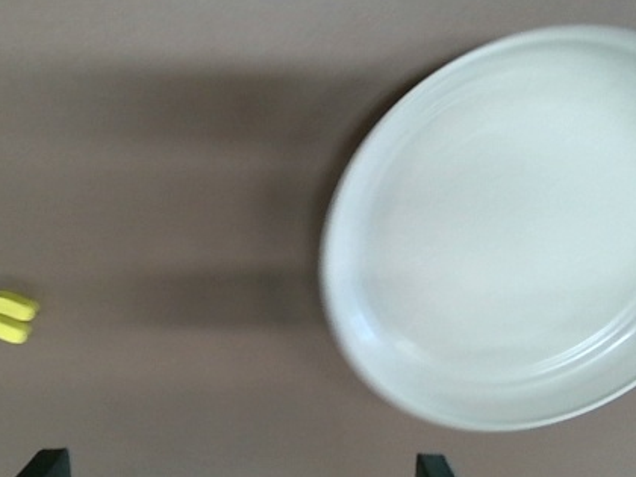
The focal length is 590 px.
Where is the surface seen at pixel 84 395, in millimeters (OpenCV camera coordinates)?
(-128, 86, 311)

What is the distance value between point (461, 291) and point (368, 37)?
133 mm

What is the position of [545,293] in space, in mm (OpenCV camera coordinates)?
(117, 28, 308)

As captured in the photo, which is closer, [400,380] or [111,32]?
[111,32]

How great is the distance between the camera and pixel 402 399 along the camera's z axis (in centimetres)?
30.3

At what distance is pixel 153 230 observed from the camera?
282 millimetres

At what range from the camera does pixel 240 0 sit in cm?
25.0

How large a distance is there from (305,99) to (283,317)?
0.365 ft

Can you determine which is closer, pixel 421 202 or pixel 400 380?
pixel 421 202

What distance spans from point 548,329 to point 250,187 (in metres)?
0.174

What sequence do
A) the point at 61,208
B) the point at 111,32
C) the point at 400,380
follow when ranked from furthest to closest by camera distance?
the point at 400,380 > the point at 61,208 > the point at 111,32

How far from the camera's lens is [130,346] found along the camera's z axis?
303 mm

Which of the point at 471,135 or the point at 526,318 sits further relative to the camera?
the point at 526,318

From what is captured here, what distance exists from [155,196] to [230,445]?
152 mm

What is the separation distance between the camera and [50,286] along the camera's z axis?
287mm

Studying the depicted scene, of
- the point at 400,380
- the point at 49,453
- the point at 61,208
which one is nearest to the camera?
the point at 49,453

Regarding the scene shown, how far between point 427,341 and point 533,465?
0.119 meters

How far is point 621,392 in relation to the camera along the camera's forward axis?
31.0 centimetres

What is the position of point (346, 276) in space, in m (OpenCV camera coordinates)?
(0.013, 0.018, 0.281)

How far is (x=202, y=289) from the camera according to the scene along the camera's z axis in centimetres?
29.5

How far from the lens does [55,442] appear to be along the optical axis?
32.0cm

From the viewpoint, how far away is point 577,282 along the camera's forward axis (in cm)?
30.7

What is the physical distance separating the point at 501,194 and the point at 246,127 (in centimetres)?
12.6
